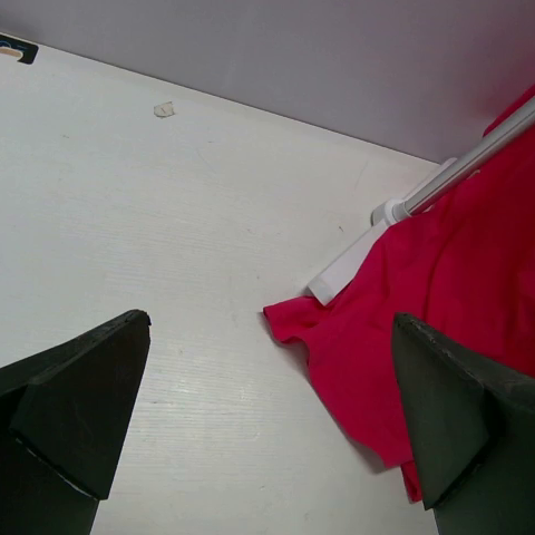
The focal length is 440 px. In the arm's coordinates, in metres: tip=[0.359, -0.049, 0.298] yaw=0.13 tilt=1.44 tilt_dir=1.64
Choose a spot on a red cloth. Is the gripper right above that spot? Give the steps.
Red cloth: pixel (526, 264)
Going straight down, the gripper lands at: (152, 447)
Error right in the picture ~ 0.349 m
Error up in the picture ~ 0.188 m
Picture right, in the arm's axes = (cos(yaw), sin(yaw)) = (cos(0.13), sin(0.13)) = (0.992, 0.130)
Picture up, in the arm's axes = (-sin(yaw), cos(yaw)) = (-0.130, 0.992)
Move = error right * picture right + error up * picture up = 0.349 * (0.992, 0.130) + 0.188 * (-0.130, 0.992) = (0.322, 0.232) m
Goal = tip + move = (0.359, -0.049) + (0.322, 0.232) = (0.681, 0.183) m
Distance to move = sqrt(0.322**2 + 0.232**2) = 0.397 m
Lined up (within 0.02 m)? 0.397 >= 0.02, so no
